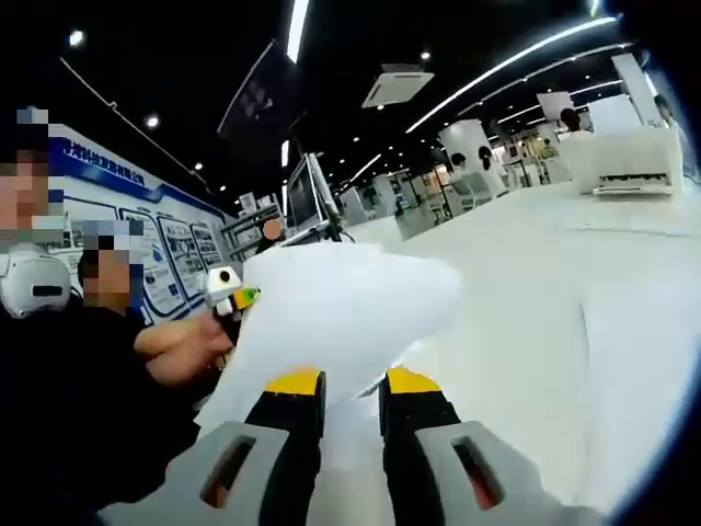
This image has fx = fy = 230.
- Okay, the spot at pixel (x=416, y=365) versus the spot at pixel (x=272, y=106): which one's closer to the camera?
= spot at pixel (x=416, y=365)
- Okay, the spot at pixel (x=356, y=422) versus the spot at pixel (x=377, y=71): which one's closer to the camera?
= spot at pixel (x=356, y=422)
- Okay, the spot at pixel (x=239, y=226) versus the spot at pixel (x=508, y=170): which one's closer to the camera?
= spot at pixel (x=508, y=170)
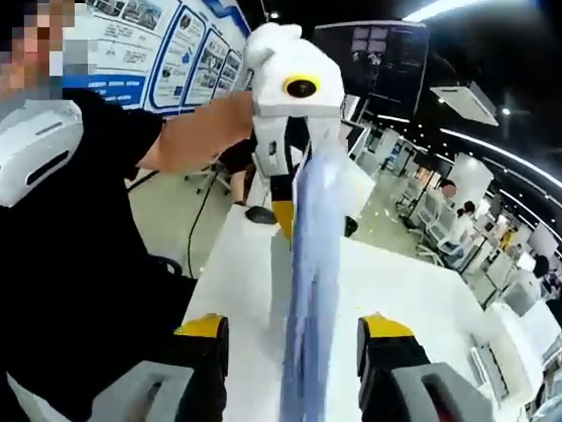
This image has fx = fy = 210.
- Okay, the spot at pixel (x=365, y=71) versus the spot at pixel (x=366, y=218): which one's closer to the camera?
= spot at pixel (x=365, y=71)
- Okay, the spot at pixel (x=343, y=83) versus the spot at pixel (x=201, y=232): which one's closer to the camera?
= spot at pixel (x=343, y=83)
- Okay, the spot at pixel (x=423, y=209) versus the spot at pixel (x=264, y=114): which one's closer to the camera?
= spot at pixel (x=264, y=114)
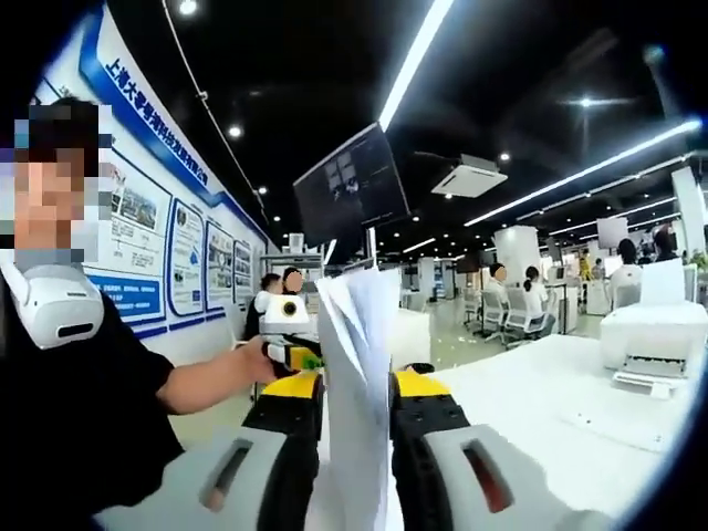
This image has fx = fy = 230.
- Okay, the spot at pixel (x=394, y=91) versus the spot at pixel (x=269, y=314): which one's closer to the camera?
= spot at pixel (x=269, y=314)
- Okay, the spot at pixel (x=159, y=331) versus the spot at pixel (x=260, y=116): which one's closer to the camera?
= spot at pixel (x=159, y=331)
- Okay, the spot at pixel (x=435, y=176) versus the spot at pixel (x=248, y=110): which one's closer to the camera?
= spot at pixel (x=248, y=110)
